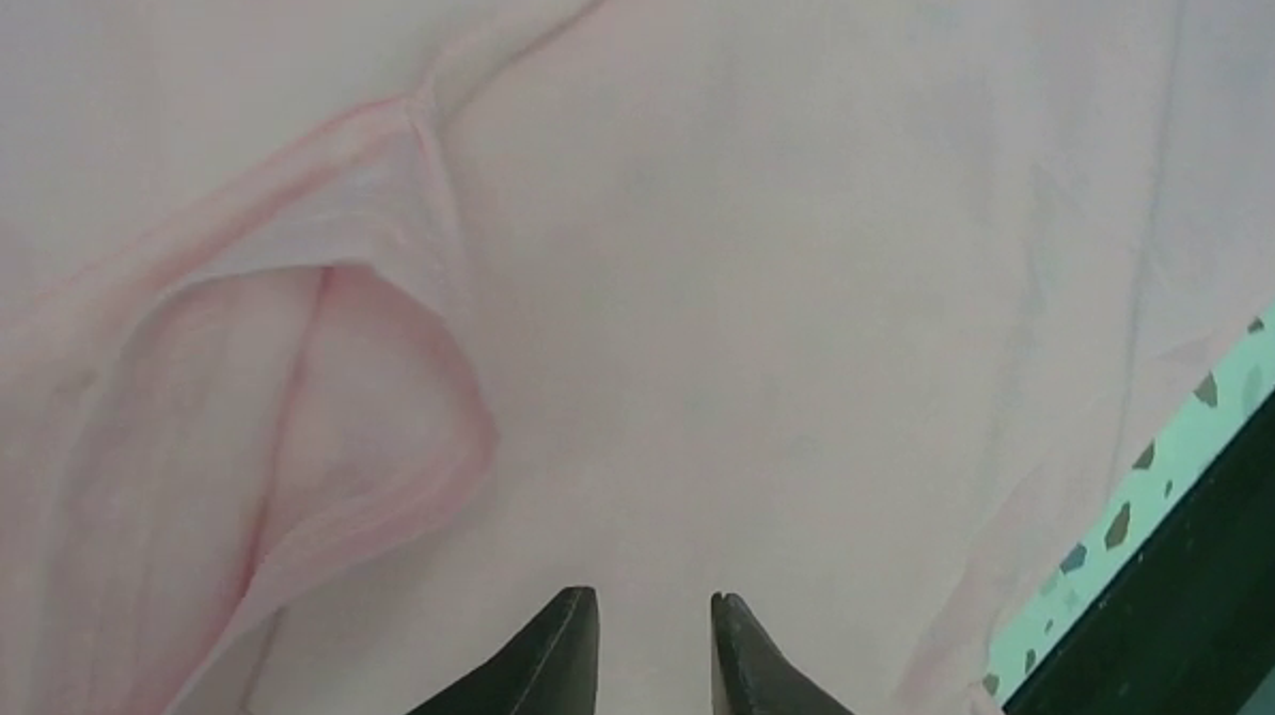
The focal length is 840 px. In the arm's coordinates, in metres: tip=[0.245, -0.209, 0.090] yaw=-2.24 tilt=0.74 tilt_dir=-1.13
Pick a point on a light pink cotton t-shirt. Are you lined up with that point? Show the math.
Light pink cotton t-shirt: at (855, 269)
Where the gripper would land if lowered straight down: (548, 505)
Error right in the image ≈ 0.093 m
Error up in the image ≈ 0.062 m
Image right, in the arm's axes = (cos(yaw), sin(yaw)) = (cos(-2.24), sin(-2.24)) = (-0.620, -0.784)
Image up, in the arm's axes = (-sin(yaw), cos(yaw)) = (0.784, -0.620)
Move = error right × image right + error up × image up = 0.093 × (-0.620, -0.784) + 0.062 × (0.784, -0.620) = (-0.009, -0.111) m
Goal = tip + move = (0.245, -0.209) + (-0.009, -0.111) = (0.236, -0.320) m
Distance to move = √((-0.009)² + (-0.111)²) = 0.111 m
Lined up (within 0.02 m)? 0.111 ≥ 0.02, so no
